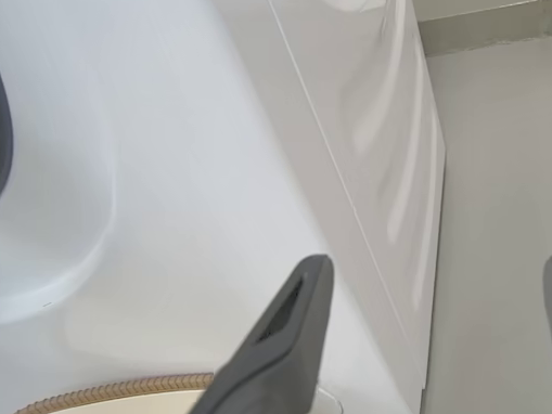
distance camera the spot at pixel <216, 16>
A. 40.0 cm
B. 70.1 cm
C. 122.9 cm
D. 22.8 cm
D

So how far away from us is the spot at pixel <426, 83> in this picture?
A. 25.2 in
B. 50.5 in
A

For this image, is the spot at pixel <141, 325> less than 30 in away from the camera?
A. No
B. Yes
B

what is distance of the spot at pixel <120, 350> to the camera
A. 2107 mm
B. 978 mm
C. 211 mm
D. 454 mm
D

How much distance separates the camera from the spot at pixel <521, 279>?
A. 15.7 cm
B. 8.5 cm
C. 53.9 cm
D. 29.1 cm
C

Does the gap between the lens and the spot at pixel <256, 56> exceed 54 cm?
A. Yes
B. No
B

